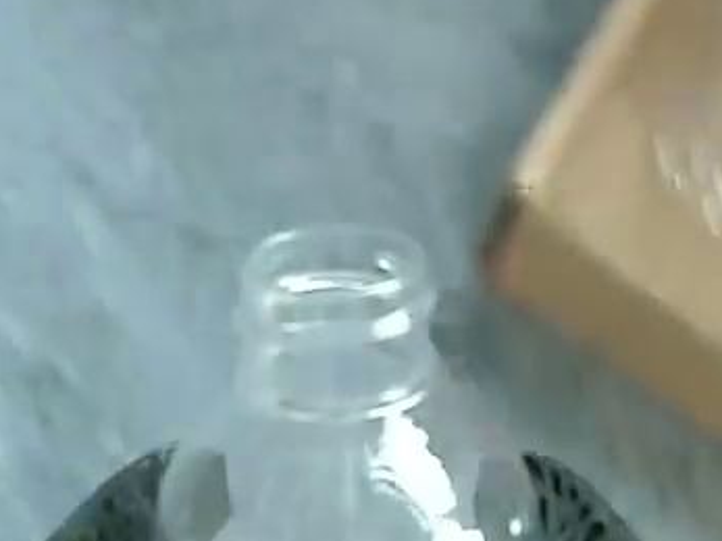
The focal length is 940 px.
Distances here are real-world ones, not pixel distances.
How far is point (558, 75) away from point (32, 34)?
0.14 metres

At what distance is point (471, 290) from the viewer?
0.773 feet

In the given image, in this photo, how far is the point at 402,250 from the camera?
9.36 inches

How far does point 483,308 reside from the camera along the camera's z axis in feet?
0.77

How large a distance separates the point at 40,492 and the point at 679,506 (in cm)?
14.5

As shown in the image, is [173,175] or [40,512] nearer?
[40,512]

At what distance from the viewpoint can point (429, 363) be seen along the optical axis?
0.22m

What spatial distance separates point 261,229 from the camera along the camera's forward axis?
23.6 cm

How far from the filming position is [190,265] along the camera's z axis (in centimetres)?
23.1

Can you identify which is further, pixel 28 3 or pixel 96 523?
pixel 28 3

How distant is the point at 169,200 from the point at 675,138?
138 mm

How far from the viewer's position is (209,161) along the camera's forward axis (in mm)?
243

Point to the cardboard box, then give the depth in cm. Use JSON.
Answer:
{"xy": [675, 313], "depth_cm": 19.9}

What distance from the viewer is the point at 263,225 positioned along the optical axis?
23.7 cm

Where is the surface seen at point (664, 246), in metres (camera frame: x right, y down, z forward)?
(0.080, -0.006, 0.246)

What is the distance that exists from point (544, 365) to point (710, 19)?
4.83 inches

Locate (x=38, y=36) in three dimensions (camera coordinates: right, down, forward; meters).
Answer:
(-0.085, -0.062, 0.253)

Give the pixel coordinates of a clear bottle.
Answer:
(336, 336)

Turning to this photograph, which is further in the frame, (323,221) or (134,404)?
(323,221)
